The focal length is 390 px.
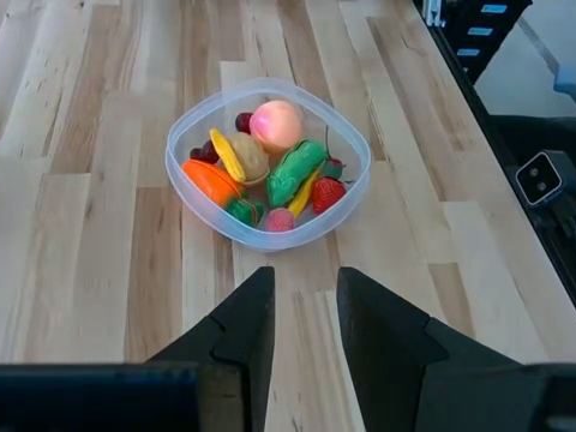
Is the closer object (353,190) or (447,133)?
(353,190)

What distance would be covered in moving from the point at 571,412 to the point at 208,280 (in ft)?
1.030

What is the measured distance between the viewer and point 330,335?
1.064ft

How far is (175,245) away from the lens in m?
0.346

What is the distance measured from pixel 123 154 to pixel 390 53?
399mm

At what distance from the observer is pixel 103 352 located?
290 mm

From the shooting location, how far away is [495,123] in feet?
1.785

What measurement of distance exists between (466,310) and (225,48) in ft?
1.391

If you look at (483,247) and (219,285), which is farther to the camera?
(483,247)

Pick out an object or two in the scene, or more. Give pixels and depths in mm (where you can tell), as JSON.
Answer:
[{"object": "produce", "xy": [250, 156], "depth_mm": 360}, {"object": "tub", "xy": [175, 159]}]

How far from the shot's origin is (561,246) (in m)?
0.403

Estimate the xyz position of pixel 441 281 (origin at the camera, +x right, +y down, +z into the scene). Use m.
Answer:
(0.144, 0.062, 0.368)

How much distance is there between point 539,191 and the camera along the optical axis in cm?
41.6

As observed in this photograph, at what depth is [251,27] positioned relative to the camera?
550mm

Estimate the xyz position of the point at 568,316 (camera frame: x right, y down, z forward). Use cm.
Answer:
(26.4, 9.5, 36.8)

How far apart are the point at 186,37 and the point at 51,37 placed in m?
0.166

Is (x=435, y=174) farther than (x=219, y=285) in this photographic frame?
Yes

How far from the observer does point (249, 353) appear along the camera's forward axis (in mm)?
62
